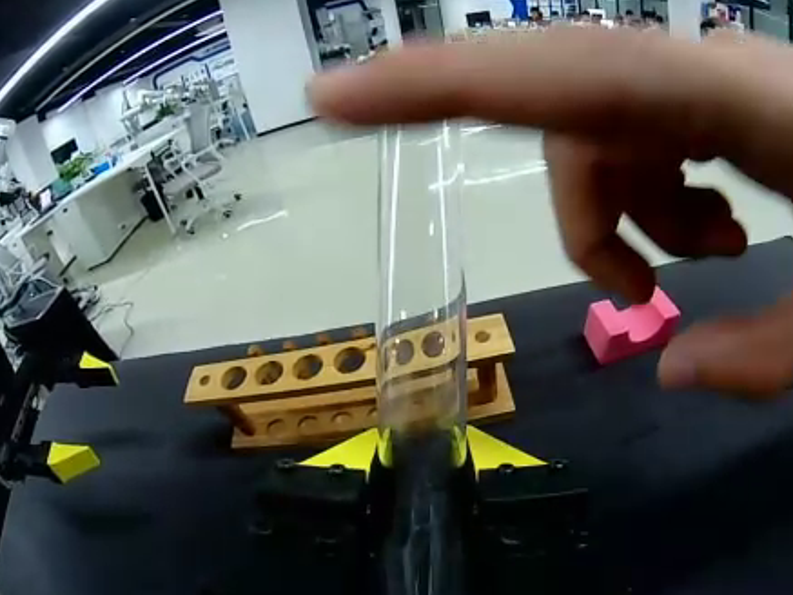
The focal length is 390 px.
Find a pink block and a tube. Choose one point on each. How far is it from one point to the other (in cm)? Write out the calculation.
Pink block: at (616, 332), depth ~ 28.5 cm
Tube: at (423, 278), depth ~ 10.6 cm
Offset across the image ~ 15.4 cm
Depth offset = 28.5 - 10.6 = 17.9 cm
Distance = sqrt(offset across the image**2 + depth offset**2) = sqrt(15.4**2 + 17.9**2) = 23.6 cm
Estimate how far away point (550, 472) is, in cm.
8.5
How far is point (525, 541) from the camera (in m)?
0.071
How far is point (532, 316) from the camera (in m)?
0.364
